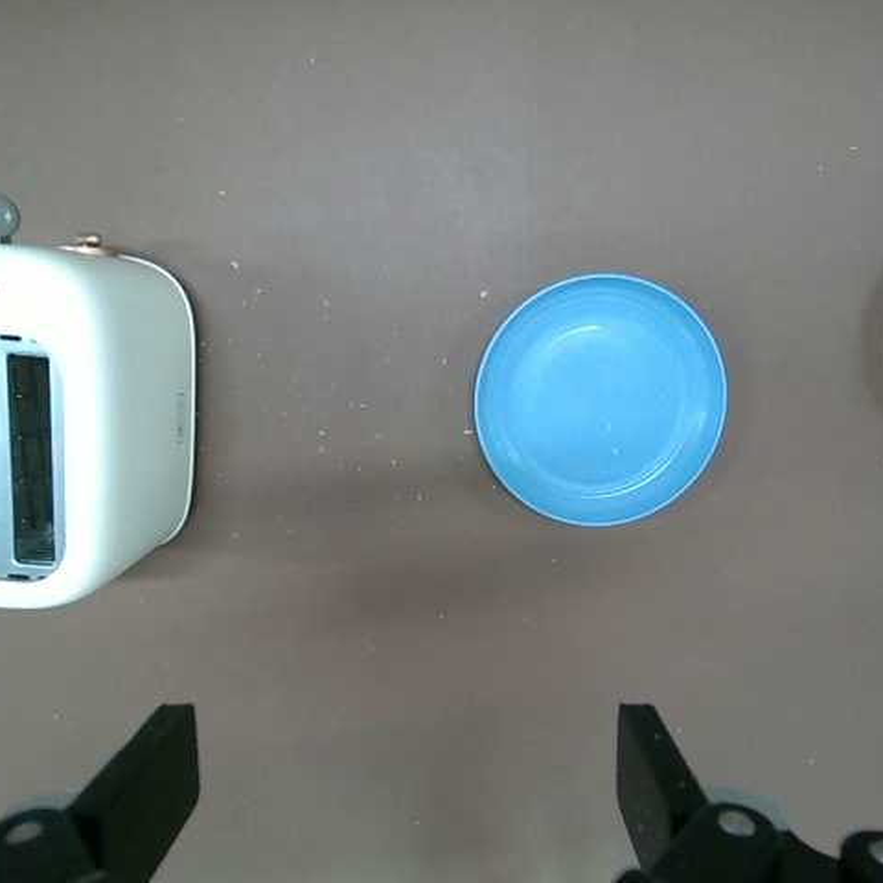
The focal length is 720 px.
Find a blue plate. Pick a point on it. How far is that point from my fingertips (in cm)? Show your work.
Where the fingertips would meet: pixel (410, 719), depth ~ 16.4 cm
Blue plate: pixel (602, 378), depth ~ 57.2 cm
Forward = object depth - fingertip depth = 57.2 - 16.4 = 40.8 cm
Right of the fingertips ~ 12.8 cm
Down from the fingertips ~ -12.0 cm
Straight-line distance = sqrt(forward**2 + right**2 + down**2) = sqrt(40.8**2 + 12.8**2 + (-12.0)**2) = 44.4 cm
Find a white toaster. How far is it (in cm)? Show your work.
Location: (41, 363)
Opposite edges: (32, 247), (54, 605)
Span in the image = sqrt((54 - 32)**2 + (605 - 247)**2) = 359 px
Physical span ~ 21.5 cm
Distance from the camera = focal length * physical span / span in the image = 720 * 21.5 / 359 = 43.1 cm
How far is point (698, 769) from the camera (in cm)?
64.4
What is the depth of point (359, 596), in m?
0.611
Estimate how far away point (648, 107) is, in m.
0.543
